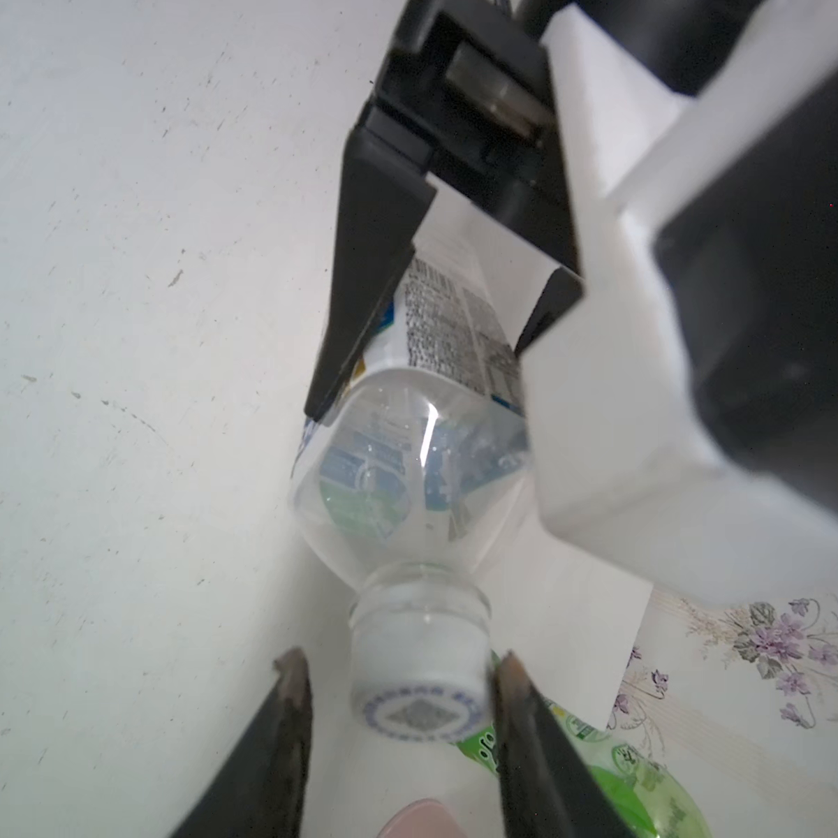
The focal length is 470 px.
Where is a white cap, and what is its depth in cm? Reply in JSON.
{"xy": [410, 714], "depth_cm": 9.2}
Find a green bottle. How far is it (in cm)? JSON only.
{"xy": [657, 810], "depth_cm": 23.6}
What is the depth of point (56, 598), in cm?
22.6
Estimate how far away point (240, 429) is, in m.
0.267
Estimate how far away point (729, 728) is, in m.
0.490
